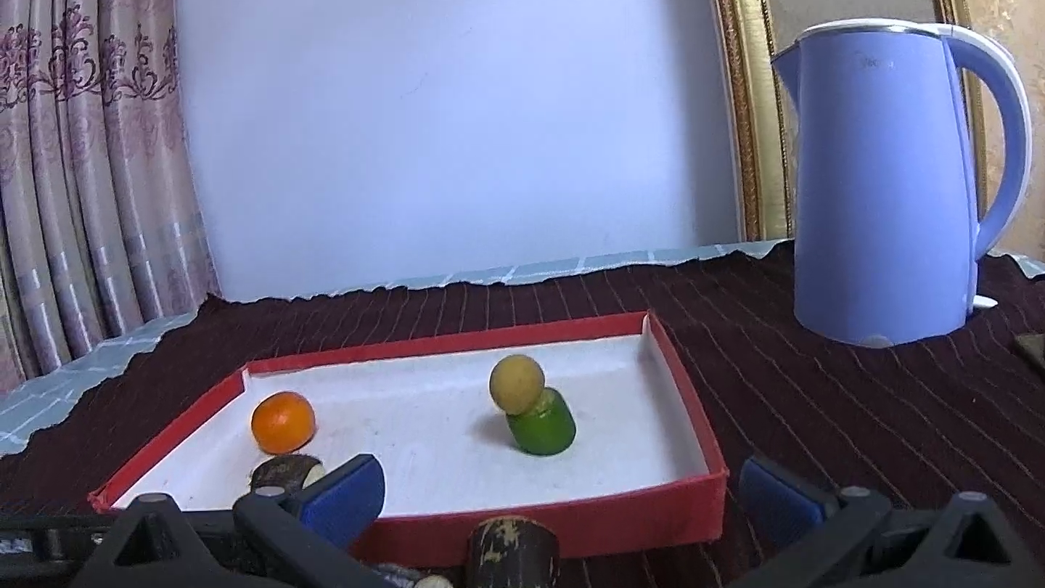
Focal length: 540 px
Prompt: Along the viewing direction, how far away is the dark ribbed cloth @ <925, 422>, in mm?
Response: 237mm.

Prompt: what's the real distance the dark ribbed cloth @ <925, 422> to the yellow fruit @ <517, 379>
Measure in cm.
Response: 21.7cm.

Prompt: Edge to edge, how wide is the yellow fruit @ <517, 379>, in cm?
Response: 2.8cm.

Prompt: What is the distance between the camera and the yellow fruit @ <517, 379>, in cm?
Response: 26.0cm.

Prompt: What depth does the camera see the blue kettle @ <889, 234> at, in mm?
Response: 314mm.

